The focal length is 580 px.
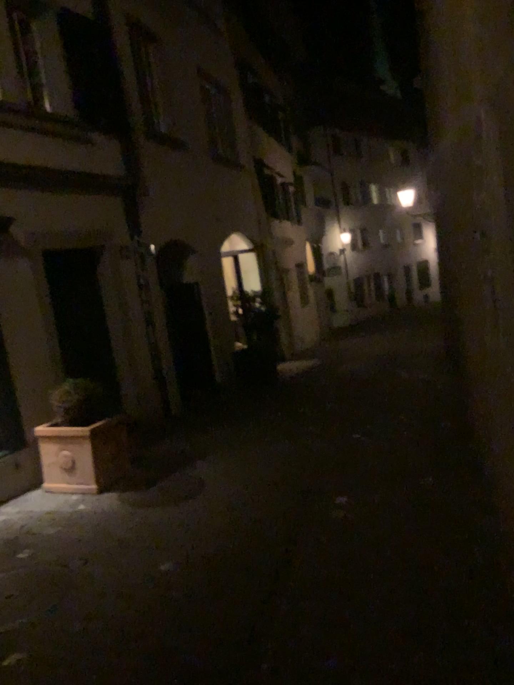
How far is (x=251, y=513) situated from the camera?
13.2 feet

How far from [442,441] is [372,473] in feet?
2.78

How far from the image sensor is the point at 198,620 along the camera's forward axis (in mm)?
2777

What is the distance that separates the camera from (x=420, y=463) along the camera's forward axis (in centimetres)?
453

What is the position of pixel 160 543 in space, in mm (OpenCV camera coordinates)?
(-613, 1342, 3711)

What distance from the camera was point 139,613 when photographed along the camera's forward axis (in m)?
2.91

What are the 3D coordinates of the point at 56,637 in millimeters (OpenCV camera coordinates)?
(-969, 1466, 2797)

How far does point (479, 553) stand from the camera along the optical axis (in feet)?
9.75

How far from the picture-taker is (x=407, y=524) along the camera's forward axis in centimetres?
349

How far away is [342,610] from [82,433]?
279 cm

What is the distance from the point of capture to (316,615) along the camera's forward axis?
8.88 ft

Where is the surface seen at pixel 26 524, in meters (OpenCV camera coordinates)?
(-1.70, 1.41, 4.28)

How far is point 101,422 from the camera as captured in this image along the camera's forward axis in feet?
16.1

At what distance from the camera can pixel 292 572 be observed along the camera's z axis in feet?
10.3
